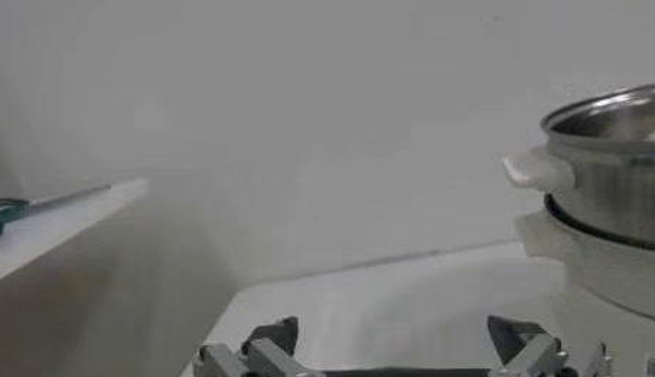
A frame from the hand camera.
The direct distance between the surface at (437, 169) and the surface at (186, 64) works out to 38.7 cm.
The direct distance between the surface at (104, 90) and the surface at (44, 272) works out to 32.2 cm.
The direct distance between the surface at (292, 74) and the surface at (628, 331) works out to 51.9 cm.
